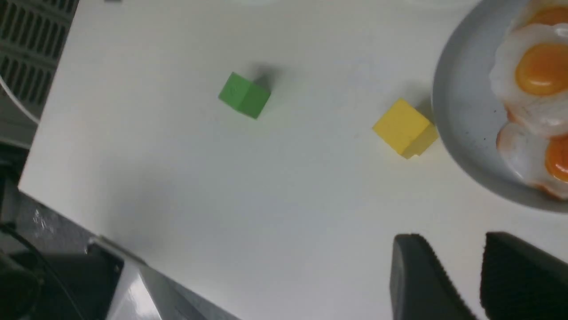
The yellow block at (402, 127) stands 1.4 inches high.
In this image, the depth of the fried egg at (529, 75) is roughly 11.7 inches.
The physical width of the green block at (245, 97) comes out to 1.3 inches.
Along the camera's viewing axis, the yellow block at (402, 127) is 13.0 inches out.
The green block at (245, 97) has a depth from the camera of 16.7 inches.
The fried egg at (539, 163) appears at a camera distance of 11.7 inches.
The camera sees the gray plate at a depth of 13.1 inches.
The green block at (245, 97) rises 1.9 inches from the table.
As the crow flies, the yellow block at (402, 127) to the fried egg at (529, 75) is 3.8 inches.
